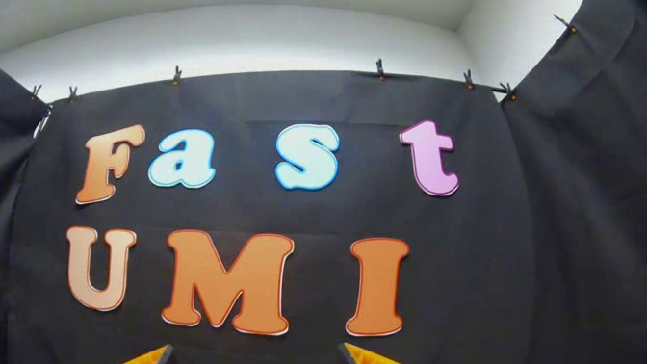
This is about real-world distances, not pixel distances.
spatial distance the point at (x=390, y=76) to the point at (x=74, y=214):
122.3 cm
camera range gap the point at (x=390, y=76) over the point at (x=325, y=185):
21.4 cm
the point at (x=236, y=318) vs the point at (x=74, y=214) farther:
the point at (x=74, y=214)
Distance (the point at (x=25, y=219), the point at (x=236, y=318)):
95.2 cm
